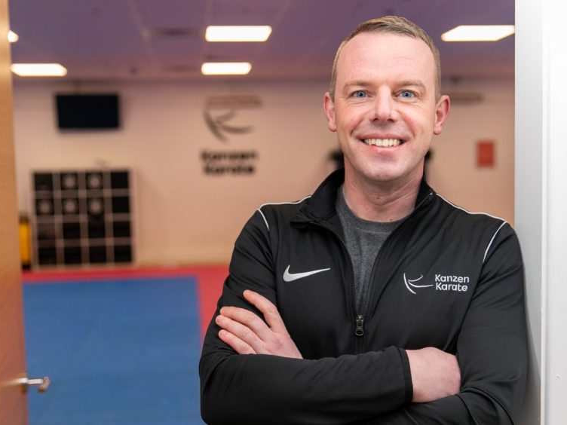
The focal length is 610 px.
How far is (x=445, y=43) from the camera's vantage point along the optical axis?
25.2 ft

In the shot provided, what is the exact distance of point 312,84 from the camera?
10887 mm

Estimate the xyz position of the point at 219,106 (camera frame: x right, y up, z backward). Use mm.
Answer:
(-1113, 1850, -10682)

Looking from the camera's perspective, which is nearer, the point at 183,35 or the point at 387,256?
the point at 387,256

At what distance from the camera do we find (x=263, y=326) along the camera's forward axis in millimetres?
1467

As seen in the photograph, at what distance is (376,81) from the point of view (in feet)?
4.76

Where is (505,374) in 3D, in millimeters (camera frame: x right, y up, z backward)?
(486, -354, -1333)

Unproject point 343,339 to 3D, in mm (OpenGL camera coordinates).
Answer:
(145, -307, -1476)

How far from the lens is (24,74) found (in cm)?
938

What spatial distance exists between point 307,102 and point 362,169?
9.64 metres

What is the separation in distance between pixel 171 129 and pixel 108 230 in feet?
6.73

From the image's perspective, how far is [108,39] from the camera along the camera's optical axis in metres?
7.11

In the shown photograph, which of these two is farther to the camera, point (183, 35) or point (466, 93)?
point (466, 93)

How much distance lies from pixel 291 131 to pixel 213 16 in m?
4.96

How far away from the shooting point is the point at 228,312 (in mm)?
1518

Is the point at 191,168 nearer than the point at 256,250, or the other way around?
the point at 256,250

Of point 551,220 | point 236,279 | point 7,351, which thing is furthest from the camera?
point 7,351

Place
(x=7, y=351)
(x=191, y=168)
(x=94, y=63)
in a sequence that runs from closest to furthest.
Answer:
(x=7, y=351) < (x=94, y=63) < (x=191, y=168)

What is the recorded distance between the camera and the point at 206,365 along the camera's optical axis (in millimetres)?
1467

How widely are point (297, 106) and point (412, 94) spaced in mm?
9588

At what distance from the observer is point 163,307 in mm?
7161

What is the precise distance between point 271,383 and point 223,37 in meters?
6.16

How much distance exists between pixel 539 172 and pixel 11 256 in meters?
1.65
